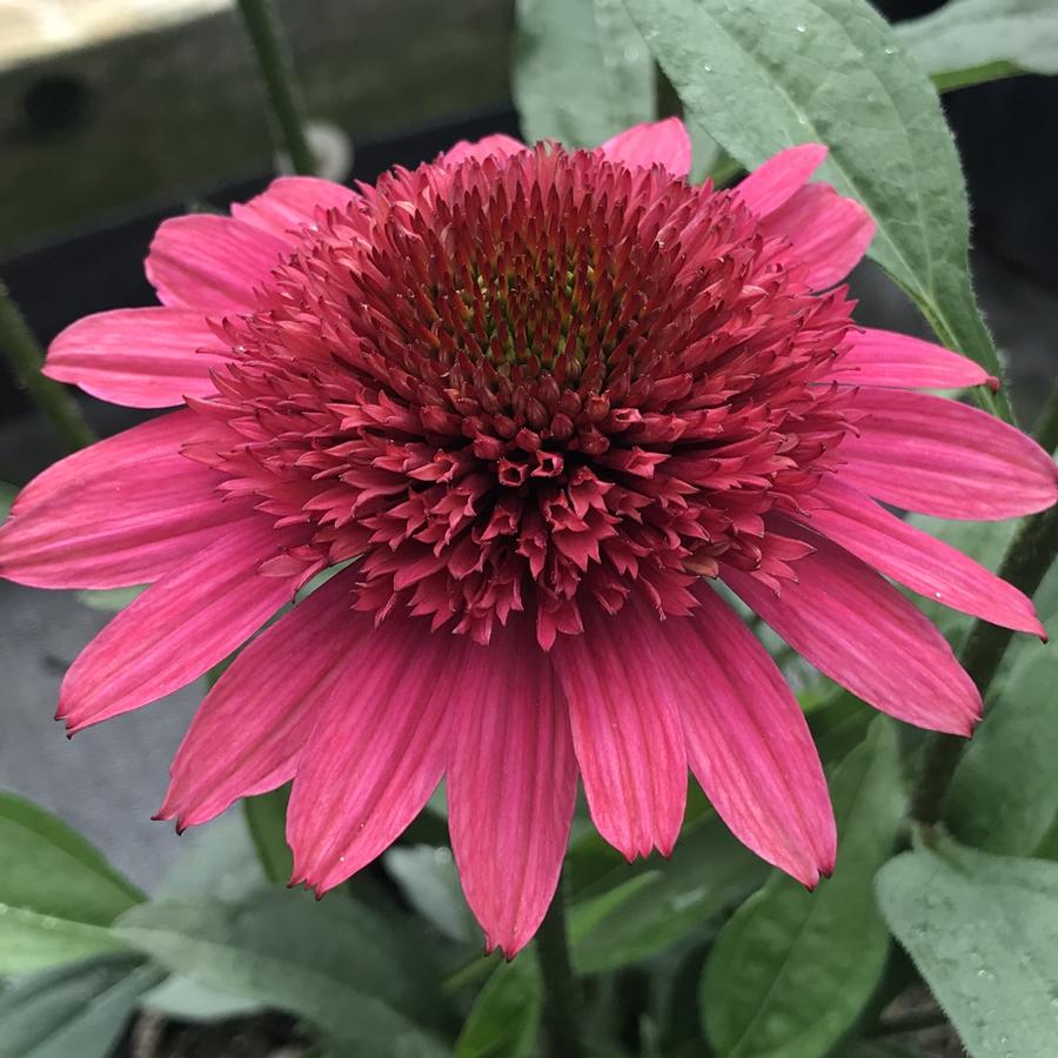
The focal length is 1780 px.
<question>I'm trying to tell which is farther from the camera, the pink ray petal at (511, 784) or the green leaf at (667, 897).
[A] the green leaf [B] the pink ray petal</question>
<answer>A</answer>
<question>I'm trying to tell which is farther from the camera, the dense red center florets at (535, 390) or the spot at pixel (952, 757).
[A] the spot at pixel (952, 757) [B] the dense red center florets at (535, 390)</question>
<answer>A</answer>
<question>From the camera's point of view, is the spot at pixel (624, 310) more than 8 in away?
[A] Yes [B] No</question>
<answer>B</answer>
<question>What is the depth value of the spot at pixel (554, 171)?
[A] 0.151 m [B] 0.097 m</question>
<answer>A</answer>
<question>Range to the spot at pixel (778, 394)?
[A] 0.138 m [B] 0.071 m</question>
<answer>A</answer>
